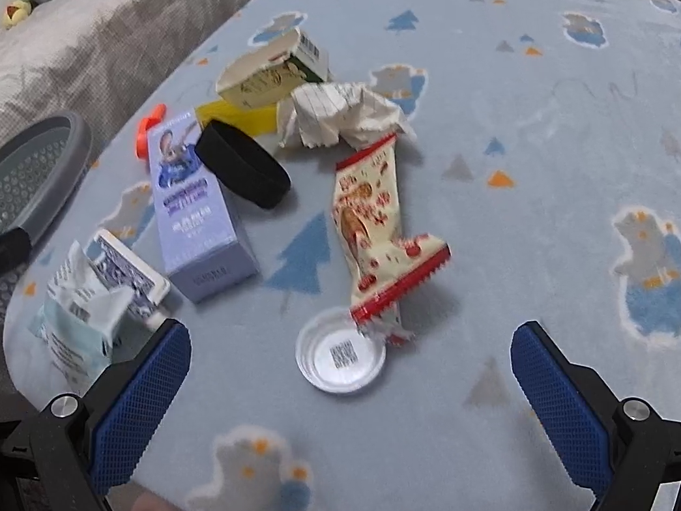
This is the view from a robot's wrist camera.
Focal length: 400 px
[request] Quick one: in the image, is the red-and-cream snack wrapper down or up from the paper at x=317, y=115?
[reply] down
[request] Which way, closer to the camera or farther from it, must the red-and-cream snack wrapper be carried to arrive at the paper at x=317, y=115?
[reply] farther
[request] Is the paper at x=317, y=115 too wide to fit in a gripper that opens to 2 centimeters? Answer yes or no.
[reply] yes
